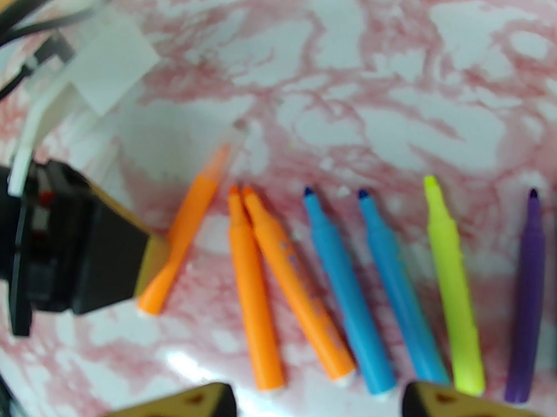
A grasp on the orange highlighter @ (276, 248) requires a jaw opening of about fifteen millimetres.
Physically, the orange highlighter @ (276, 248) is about one hundred twenty-four millimetres in length.
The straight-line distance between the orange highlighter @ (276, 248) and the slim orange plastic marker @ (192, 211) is sixty-two millimetres.
